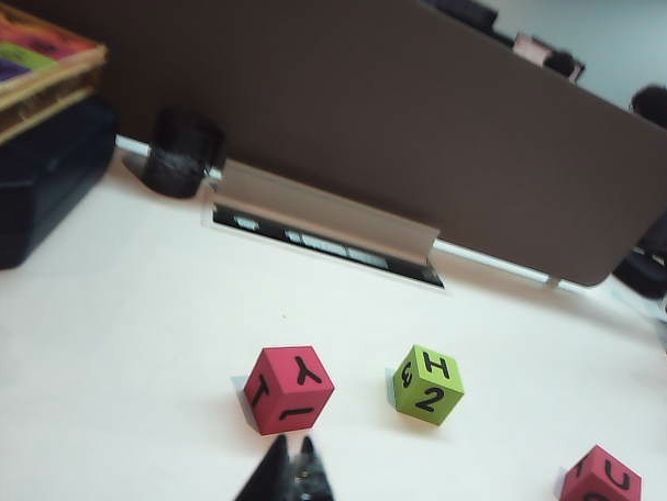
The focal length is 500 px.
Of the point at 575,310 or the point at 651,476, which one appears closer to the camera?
the point at 651,476

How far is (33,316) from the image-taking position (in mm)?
415

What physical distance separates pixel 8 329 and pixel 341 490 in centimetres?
29.1

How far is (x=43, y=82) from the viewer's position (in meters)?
0.480

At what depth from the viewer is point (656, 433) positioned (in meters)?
0.682

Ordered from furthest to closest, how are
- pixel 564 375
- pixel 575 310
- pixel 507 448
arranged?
pixel 575 310 > pixel 564 375 > pixel 507 448

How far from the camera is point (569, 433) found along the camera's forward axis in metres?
0.595

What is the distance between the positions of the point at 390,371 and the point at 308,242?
0.255 m

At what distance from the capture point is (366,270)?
729mm

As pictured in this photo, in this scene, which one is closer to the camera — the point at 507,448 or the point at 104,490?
the point at 104,490

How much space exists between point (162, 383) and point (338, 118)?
0.464 metres

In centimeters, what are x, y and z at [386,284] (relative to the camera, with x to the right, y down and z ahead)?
(7.7, 4.9, 72.2)

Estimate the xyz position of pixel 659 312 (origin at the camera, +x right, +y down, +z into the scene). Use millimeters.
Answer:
(771, 147, 1171)

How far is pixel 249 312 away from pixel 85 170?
0.760ft

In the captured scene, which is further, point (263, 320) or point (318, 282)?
point (318, 282)

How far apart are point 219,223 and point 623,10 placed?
377.8 centimetres

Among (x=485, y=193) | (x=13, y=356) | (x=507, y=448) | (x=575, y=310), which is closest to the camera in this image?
(x=13, y=356)

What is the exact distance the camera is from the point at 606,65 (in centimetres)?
347.4

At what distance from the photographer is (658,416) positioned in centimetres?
72.7

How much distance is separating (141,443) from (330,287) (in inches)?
13.01

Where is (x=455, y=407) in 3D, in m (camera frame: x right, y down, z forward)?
(0.134, 0.172, 0.545)

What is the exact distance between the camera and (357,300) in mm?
649

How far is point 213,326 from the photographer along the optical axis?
0.495m
